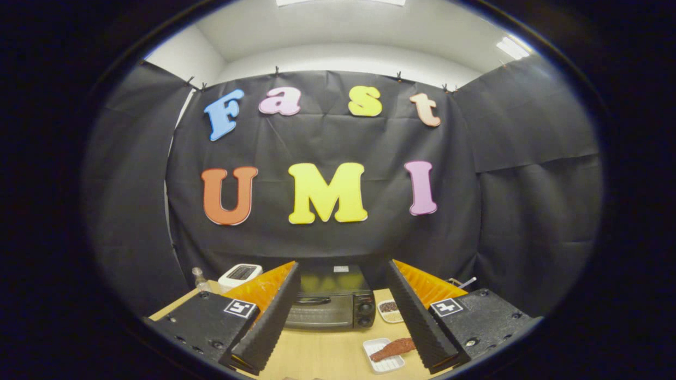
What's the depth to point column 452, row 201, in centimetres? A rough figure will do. The depth is 80 centimetres.
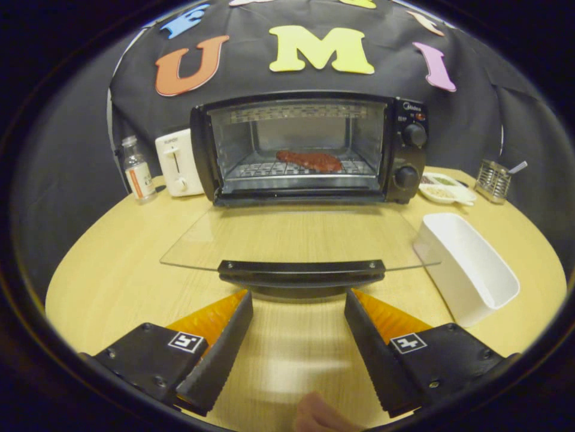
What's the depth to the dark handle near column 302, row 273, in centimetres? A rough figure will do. The depth is 14 centimetres.
